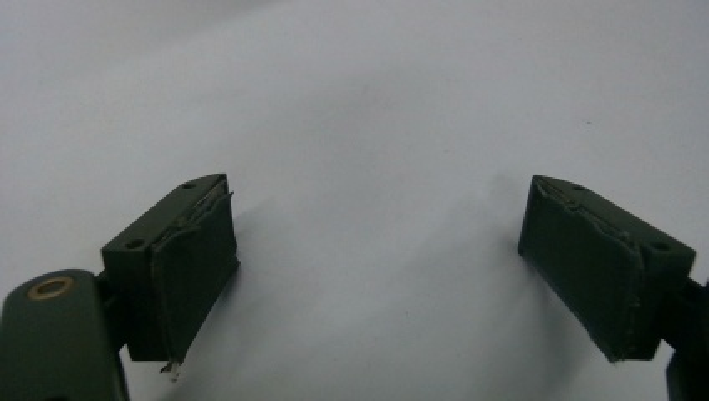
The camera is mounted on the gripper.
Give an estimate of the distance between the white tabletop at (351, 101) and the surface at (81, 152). 8.8 cm
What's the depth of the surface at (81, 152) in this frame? 11.3 cm
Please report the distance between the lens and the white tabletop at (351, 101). 12.5 cm
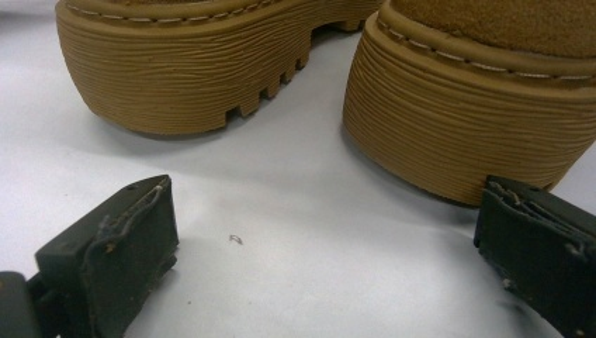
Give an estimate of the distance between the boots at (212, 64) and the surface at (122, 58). 3.0 cm
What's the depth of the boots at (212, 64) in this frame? 11.0 cm
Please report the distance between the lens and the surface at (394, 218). 10.7 cm
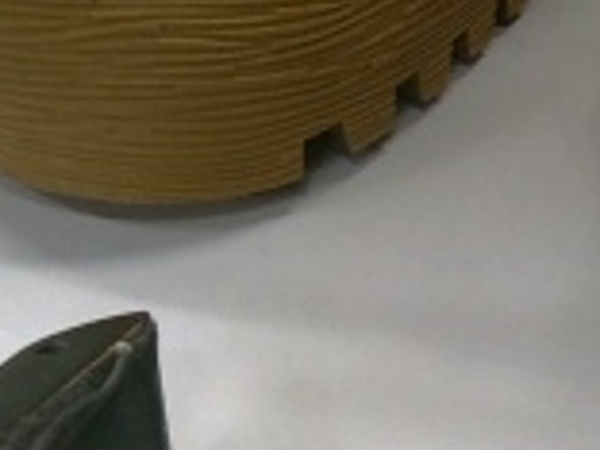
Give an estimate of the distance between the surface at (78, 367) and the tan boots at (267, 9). 5.8 cm
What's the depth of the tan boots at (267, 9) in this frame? 11.7 cm
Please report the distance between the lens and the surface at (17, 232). 14.3 cm
